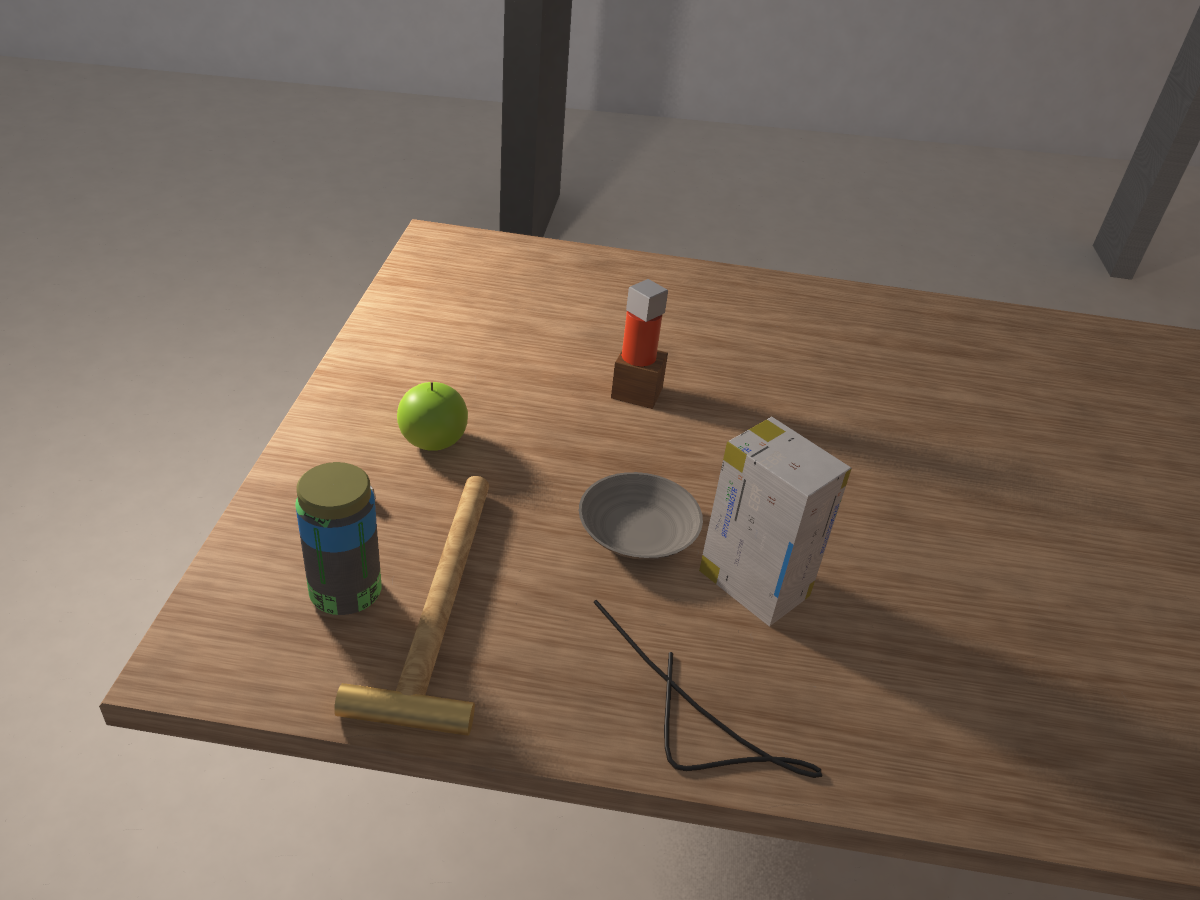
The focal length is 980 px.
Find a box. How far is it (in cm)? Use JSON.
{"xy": [772, 518], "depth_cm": 86.0}
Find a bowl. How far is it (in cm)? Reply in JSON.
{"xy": [640, 515], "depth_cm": 102.1}
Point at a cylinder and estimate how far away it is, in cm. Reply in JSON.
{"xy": [641, 340], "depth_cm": 112.2}
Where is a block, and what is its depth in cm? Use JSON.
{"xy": [647, 300], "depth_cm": 108.8}
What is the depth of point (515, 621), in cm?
90.1
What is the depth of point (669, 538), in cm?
99.8
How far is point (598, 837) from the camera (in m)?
1.563
